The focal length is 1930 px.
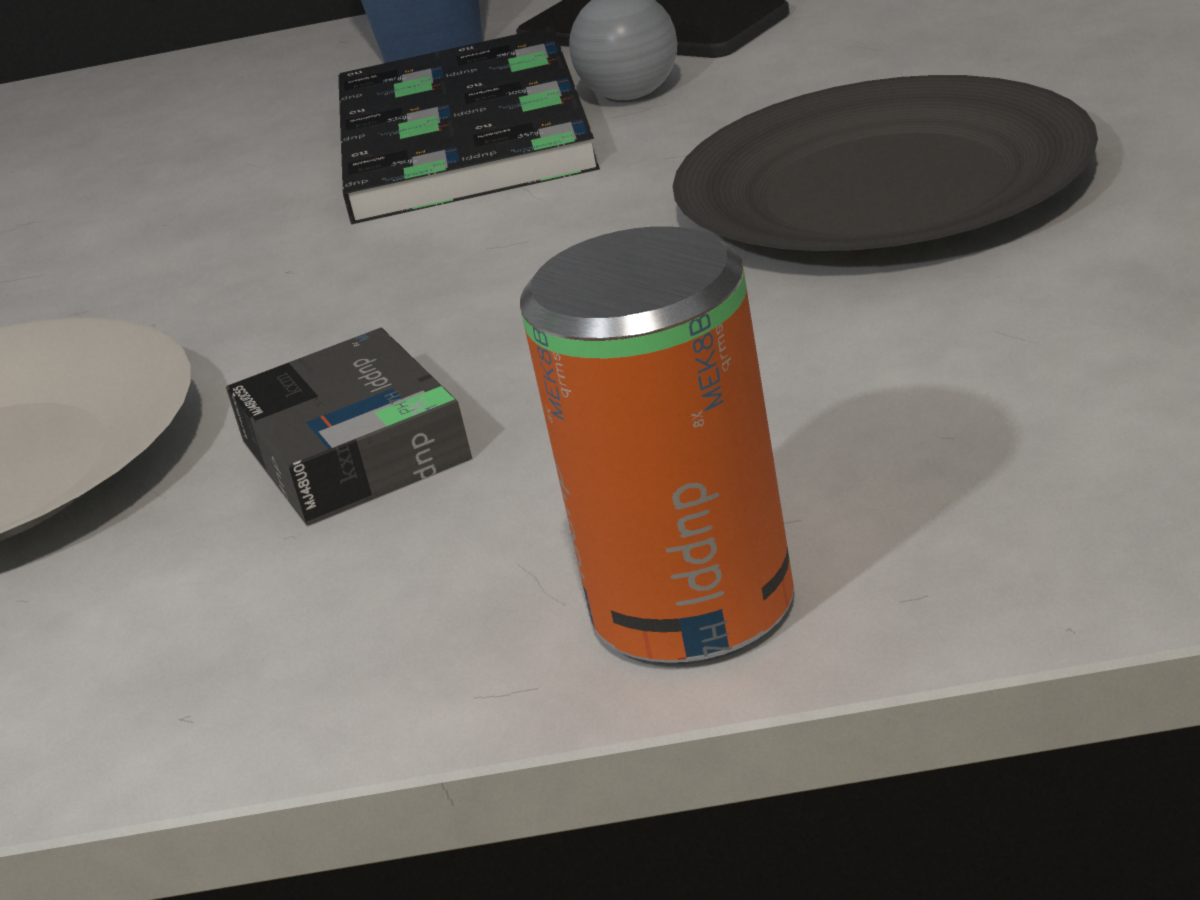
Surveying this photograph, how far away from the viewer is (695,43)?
105.9 cm

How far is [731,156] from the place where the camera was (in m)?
0.901

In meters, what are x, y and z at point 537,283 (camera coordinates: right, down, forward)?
(-0.018, -0.049, 0.562)

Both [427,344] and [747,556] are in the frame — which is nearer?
[747,556]

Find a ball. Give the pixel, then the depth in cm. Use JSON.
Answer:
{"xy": [623, 47], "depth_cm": 98.7}

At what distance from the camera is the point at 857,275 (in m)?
0.801

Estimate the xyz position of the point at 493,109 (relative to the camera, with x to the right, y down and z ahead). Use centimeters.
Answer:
(-5.5, -17.7, 99.9)

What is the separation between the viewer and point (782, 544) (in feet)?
1.955

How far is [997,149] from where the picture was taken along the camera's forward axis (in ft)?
2.862

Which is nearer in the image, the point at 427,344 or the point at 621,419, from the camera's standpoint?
the point at 621,419

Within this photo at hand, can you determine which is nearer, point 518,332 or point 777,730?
point 777,730

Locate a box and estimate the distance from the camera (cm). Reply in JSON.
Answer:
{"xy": [348, 424], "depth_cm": 71.3}

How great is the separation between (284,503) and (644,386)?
0.230m

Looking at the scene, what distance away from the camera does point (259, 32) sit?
124.8 centimetres

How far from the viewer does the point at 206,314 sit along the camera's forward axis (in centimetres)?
88.6

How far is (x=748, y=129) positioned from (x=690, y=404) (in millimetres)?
402

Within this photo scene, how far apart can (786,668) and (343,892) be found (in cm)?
111.8

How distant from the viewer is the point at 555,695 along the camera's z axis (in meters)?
0.594

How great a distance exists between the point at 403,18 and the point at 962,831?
87.3cm
